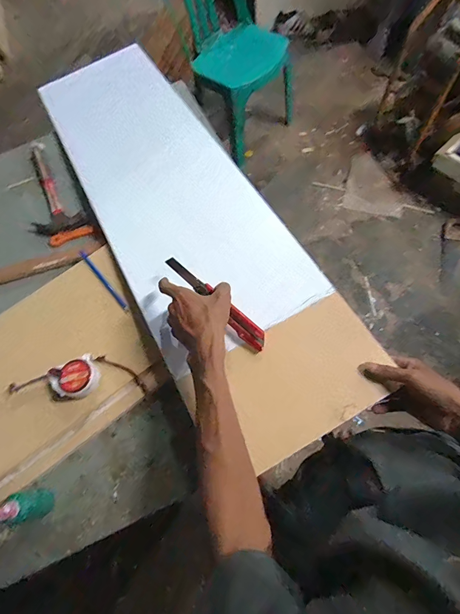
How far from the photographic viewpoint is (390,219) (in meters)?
1.484

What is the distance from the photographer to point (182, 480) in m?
0.548

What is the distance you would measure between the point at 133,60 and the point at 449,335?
1.376m

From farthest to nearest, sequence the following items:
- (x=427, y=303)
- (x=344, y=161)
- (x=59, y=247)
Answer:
(x=344, y=161), (x=427, y=303), (x=59, y=247)

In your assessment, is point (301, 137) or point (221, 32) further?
point (301, 137)

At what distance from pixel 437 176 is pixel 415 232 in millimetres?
249

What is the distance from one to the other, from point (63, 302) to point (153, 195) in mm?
279

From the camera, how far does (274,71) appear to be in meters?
1.556

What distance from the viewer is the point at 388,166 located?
1.571m

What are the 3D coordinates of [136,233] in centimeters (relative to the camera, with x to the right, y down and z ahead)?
(-18.4, -14.5, 67.1)

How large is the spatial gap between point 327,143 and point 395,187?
39.8 centimetres

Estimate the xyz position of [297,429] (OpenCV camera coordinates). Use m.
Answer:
(0.097, 0.176, 0.491)

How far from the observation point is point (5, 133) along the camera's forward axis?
2.149m

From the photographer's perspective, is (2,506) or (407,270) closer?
(2,506)

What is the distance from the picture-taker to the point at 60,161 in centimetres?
78.5

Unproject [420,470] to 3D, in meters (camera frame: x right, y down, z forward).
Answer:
(0.238, 0.204, 0.427)

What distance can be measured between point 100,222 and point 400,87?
161.5 centimetres

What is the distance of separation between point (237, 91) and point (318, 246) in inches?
31.26

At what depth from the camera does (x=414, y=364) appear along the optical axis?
1.600 feet

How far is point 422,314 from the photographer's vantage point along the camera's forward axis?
135.8 cm

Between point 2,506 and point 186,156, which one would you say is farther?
point 186,156

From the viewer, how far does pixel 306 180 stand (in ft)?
5.699

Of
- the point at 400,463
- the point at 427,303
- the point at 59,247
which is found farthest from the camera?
the point at 427,303
